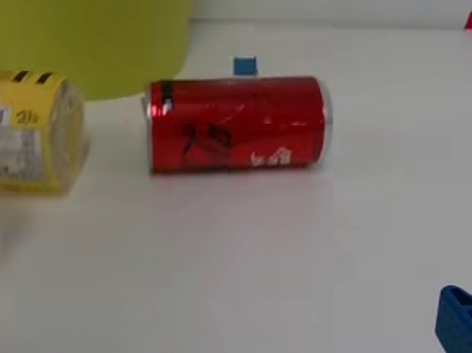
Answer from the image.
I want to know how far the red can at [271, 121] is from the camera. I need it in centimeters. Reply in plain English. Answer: Relative to the camera, the red can at [271, 121] sits at a depth of 36.3 cm.
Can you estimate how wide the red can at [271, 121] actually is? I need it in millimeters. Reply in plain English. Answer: To fit around the red can at [271, 121], the fingers should spread 51 mm.
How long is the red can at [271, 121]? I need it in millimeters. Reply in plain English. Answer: In the real world, the longest dimension of the red can at [271, 121] is about 103 mm.
